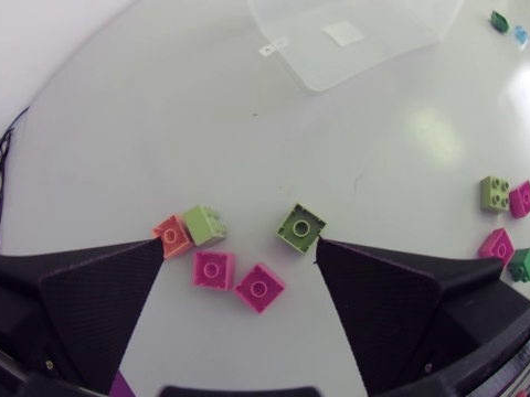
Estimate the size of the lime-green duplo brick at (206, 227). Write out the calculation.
True span ≈ 3.5 cm
Edge pixels: (195, 206), (214, 243)
Apparent span = √((214 − 195)² + (243 − 206)²) = 42 px
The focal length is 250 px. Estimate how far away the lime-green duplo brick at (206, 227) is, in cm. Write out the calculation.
Depth = focal length × true span ÷ apparent span = 250 × 3.5 ÷ 42 = 20.8 cm
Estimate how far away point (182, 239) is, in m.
0.221
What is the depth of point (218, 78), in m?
0.283
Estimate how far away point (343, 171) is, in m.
0.215
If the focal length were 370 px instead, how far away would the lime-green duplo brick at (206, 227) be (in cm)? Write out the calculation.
Depth = focal length × true span ÷ apparent span = 370 × 3.5 ÷ 42 = 30.8 cm
